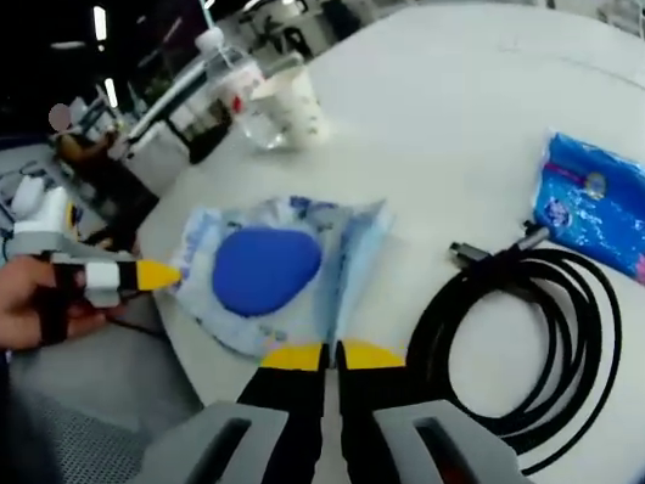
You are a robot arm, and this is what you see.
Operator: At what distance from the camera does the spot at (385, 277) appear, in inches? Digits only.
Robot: 6.1
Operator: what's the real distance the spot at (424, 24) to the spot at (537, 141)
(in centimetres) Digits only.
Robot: 54.1
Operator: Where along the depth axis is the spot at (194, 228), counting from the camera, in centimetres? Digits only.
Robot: 24.7
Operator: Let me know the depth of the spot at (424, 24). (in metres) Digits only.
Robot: 0.432
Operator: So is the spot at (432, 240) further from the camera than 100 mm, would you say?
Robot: Yep
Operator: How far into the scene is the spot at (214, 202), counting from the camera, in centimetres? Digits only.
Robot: 31.2
